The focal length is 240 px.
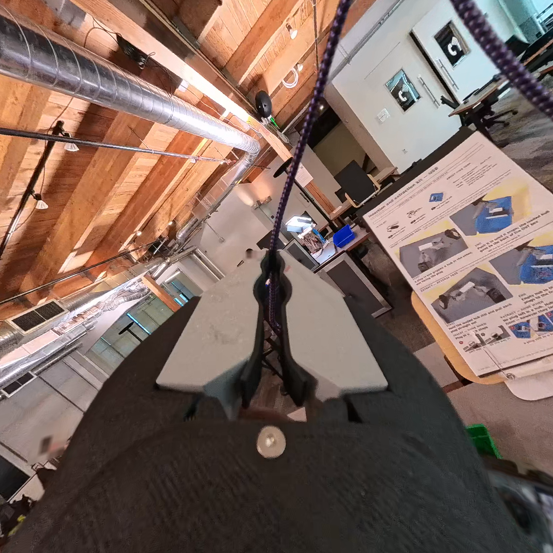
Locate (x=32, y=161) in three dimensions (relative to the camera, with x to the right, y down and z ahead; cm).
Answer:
(-245.6, -115.1, 237.4)

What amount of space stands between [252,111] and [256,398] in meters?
4.50

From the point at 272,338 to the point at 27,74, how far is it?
228.5 centimetres

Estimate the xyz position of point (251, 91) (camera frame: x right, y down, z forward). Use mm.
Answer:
(-495, -3471, 4491)

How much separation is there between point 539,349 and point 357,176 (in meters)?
2.67

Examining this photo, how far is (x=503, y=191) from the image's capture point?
0.48m

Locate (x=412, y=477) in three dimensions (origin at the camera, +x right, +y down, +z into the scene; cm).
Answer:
(2.5, 3.7, 4.6)

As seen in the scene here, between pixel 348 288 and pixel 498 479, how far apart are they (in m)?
0.79

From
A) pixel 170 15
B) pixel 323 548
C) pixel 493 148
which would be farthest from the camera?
pixel 170 15

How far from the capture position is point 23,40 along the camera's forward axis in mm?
1014

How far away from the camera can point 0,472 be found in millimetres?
4727

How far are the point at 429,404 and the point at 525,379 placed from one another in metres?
0.73

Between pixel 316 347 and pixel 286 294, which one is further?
pixel 286 294

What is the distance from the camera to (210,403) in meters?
0.06

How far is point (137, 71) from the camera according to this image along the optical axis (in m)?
2.39

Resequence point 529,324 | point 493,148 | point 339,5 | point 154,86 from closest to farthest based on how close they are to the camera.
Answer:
point 339,5
point 529,324
point 493,148
point 154,86

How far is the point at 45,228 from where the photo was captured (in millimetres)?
3275

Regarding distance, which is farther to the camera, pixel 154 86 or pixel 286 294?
pixel 154 86

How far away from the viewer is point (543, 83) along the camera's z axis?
13.168 ft

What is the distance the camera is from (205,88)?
2479 mm

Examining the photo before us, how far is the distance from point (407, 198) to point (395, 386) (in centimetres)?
63.4

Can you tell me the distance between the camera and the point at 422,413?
59 millimetres
